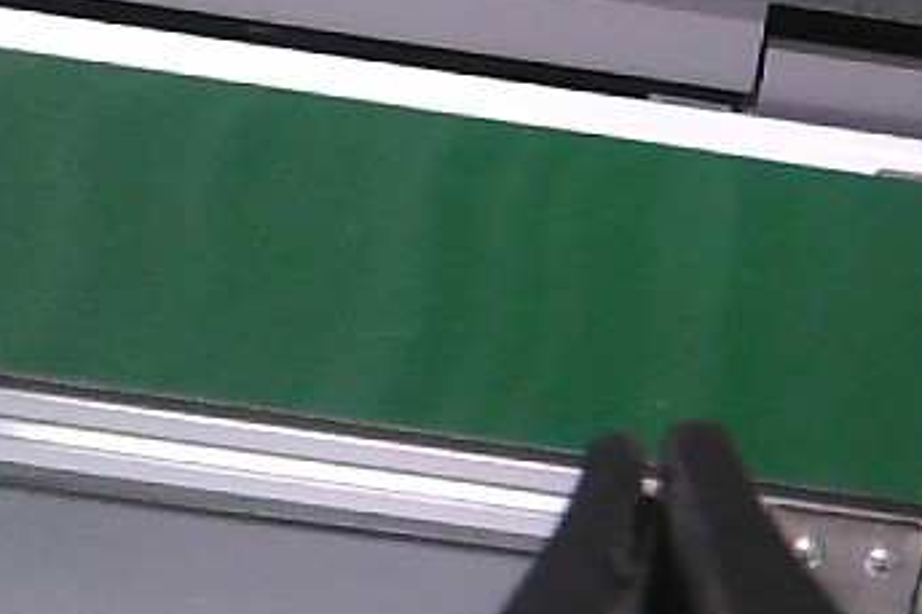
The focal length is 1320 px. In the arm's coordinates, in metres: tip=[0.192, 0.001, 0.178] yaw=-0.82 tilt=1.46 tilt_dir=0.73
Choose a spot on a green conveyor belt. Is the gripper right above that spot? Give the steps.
Green conveyor belt: at (473, 269)
Going straight down, the gripper lands: below the image
Gap right in the image ≈ -0.040 m
Gap up in the image ≈ 0.199 m
Image right, in the arm's axes = (cos(yaw), sin(yaw)) = (cos(-0.82), sin(-0.82)) = (0.682, -0.731)
Image up, in the arm's axes = (-sin(yaw), cos(yaw)) = (0.731, 0.682)
Move = gap right · image right + gap up · image up = -0.040 · (0.682, -0.731) + 0.199 · (0.731, 0.682) = (0.118, 0.165) m
Target = tip + move = (0.192, 0.001) + (0.118, 0.165) = (0.310, 0.166) m
Distance to move = √(0.118² + 0.165²) = 0.203 m
Lined up (within 0.02 m)? 0.203 ≥ 0.02, so no
